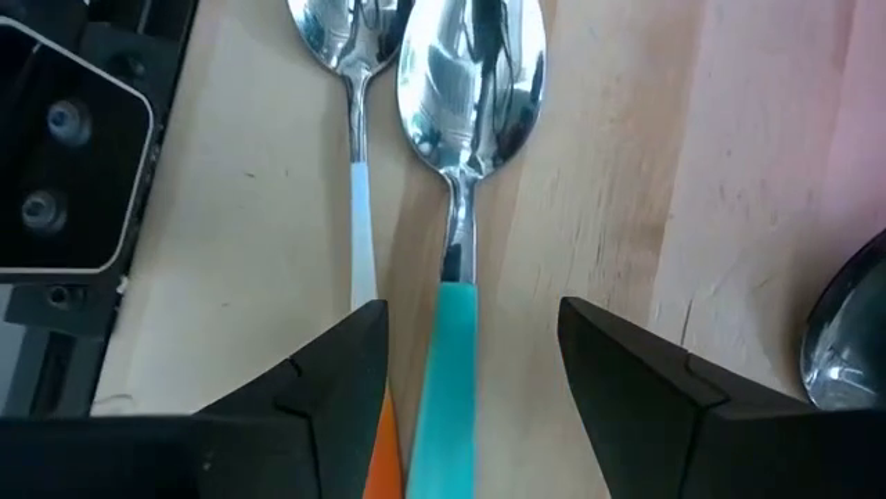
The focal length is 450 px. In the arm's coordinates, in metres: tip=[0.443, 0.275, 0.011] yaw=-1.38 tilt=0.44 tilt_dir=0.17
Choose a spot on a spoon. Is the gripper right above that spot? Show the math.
Spoon: at (464, 208)
Spot straight below the gripper: (482, 322)
Error right in the picture ≈ -0.005 m
Error up in the picture ≈ 0.028 m
Picture right, in the arm's axes = (cos(yaw), sin(yaw)) = (cos(-1.38), sin(-1.38)) = (0.190, -0.982)
Picture up, in the arm's axes = (-sin(yaw), cos(yaw)) = (0.982, 0.190)
Move = error right × picture right + error up × picture up = -0.005 × (0.190, -0.982) + 0.028 × (0.982, 0.190) = (0.027, 0.010) m
Goal = tip + move = (0.443, 0.275) + (0.027, 0.010) = (0.470, 0.285) m
Distance to move = √(0.027² + 0.010²) = 0.029 m
Lined up (within 0.02 m)? 0.029 ≥ 0.02, so no
